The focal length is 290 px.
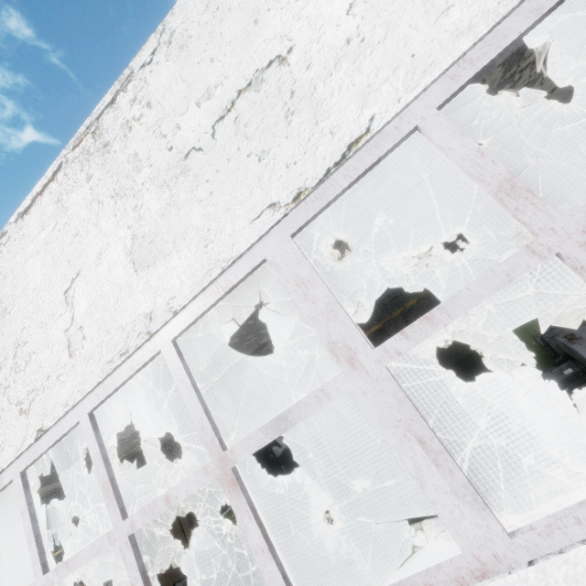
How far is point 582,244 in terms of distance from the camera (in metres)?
1.58

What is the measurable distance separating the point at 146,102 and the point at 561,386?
9893 mm

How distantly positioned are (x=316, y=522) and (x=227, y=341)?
8.34 meters

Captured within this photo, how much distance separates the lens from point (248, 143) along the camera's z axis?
2506 mm

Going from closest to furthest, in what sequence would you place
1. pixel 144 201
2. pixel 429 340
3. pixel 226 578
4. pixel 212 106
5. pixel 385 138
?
pixel 385 138 < pixel 212 106 < pixel 144 201 < pixel 226 578 < pixel 429 340

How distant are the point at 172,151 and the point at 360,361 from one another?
8.56 ft

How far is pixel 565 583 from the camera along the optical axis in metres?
1.43

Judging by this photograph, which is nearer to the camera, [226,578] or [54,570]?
[54,570]

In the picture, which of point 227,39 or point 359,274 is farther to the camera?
point 359,274

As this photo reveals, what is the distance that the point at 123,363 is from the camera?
284 cm

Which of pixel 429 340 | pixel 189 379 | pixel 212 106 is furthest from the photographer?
pixel 429 340

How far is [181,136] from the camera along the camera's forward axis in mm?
2832

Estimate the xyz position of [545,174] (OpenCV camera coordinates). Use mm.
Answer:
(11381, -5349, 13219)

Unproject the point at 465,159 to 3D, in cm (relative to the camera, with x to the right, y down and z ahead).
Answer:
(110, -85, 186)

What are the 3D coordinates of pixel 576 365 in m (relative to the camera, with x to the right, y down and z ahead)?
(6.72, 1.73, 6.95)

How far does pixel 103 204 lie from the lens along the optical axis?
10.4 ft

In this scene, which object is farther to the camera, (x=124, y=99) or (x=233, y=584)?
(x=233, y=584)

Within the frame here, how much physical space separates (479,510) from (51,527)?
18574 millimetres

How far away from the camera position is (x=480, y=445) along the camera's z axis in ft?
23.0

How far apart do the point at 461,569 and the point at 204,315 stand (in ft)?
7.83

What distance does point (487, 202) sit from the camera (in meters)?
14.1

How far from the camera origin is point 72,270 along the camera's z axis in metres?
3.26

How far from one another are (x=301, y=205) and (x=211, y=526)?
11380 millimetres
